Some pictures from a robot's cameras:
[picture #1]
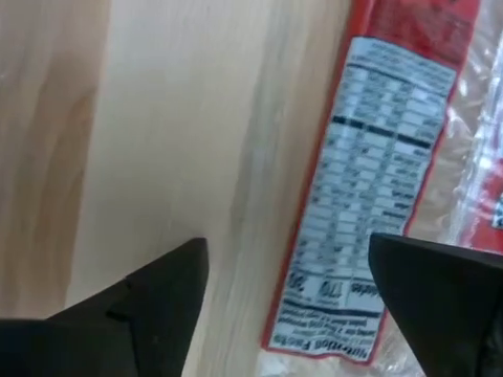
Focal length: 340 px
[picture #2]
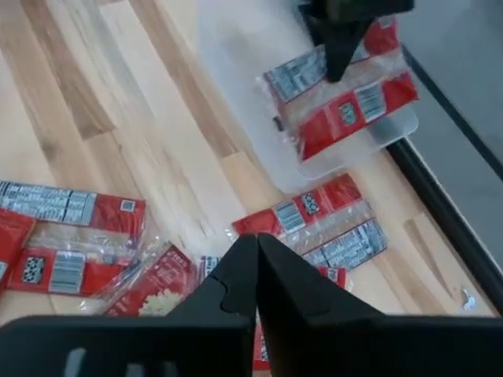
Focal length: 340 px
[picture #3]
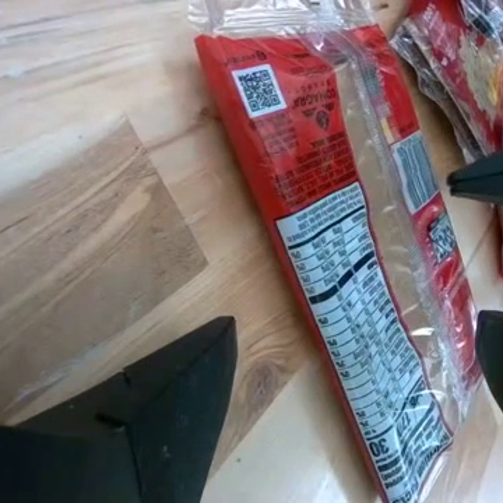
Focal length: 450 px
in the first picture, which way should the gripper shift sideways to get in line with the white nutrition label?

right

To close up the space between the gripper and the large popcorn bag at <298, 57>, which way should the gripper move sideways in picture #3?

left

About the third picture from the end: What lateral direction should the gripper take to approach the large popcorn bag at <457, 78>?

right

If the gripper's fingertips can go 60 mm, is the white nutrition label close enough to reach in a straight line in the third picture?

yes

